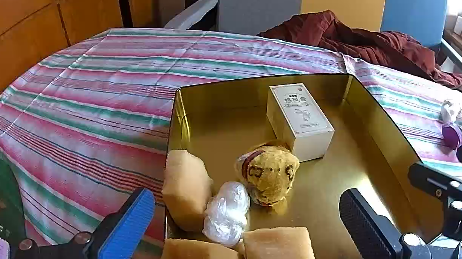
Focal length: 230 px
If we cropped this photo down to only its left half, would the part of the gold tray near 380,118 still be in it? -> No
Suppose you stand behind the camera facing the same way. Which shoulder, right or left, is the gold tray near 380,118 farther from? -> Left
